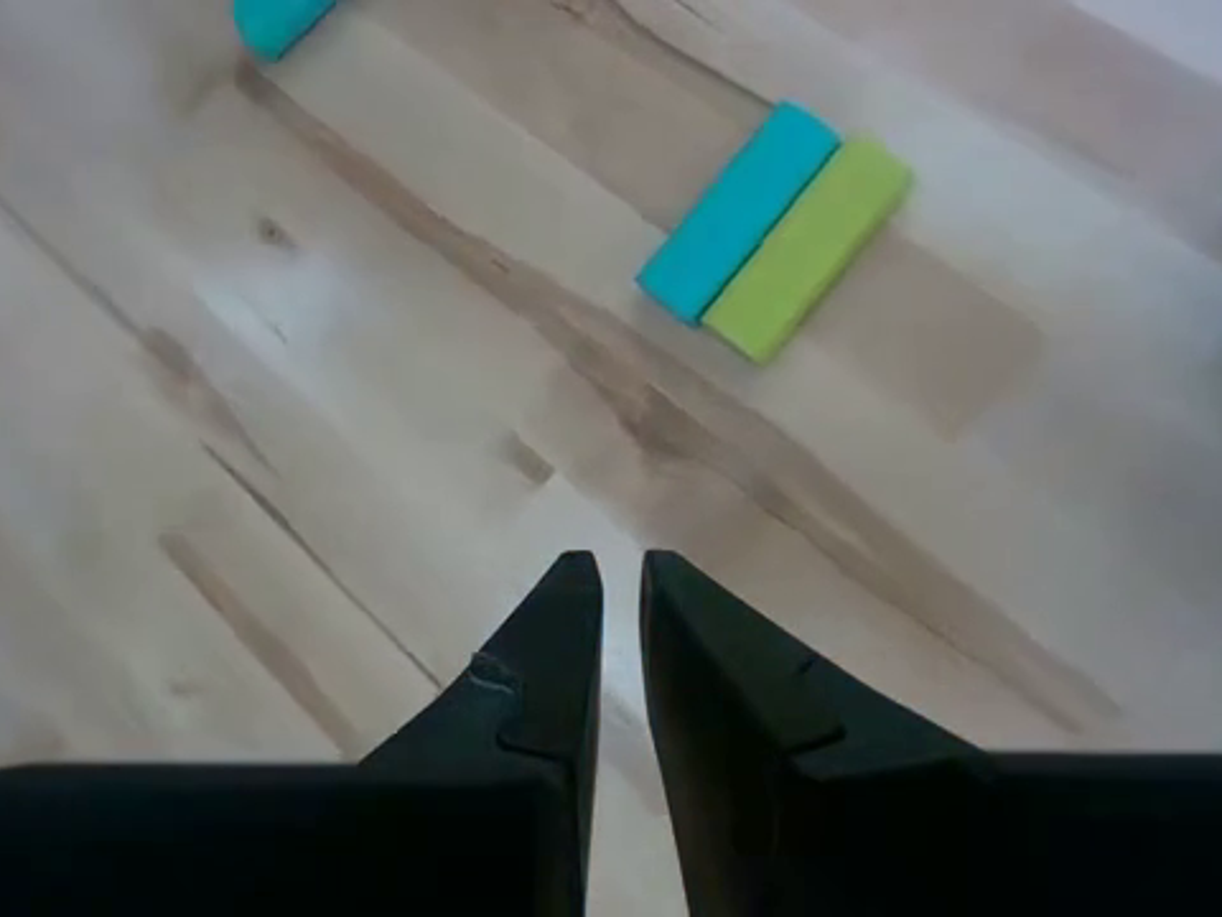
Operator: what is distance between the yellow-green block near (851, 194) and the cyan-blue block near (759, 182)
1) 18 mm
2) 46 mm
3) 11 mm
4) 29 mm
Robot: 4
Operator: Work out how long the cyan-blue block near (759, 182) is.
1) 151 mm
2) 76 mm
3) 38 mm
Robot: 2
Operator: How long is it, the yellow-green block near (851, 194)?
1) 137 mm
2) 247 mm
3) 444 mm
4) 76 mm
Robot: 4
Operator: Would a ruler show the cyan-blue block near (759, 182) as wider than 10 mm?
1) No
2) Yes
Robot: 2
